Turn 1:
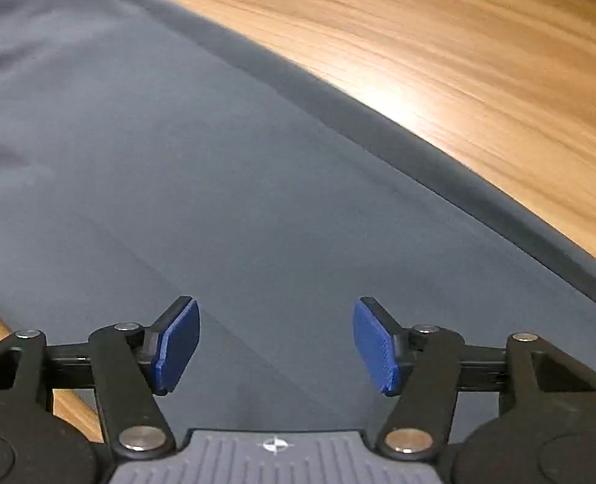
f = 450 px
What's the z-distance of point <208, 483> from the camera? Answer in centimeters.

5.1 cm

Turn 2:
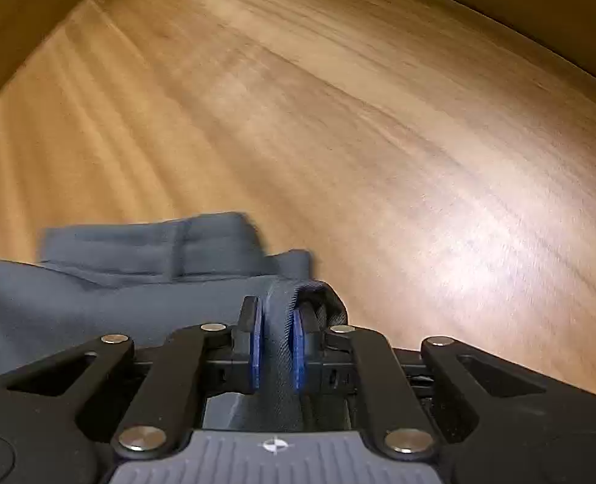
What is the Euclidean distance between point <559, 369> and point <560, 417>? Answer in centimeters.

14.5 cm

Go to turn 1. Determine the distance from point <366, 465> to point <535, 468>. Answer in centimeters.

2.3 cm

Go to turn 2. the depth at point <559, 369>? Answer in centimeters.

17.8 cm

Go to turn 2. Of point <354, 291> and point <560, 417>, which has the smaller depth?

Point <560, 417>

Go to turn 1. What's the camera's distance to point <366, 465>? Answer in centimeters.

5.5 cm

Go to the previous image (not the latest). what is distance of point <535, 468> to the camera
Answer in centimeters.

5.0 cm

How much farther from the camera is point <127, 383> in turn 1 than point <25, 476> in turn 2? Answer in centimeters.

2.8 cm

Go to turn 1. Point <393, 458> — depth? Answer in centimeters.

5.7 cm

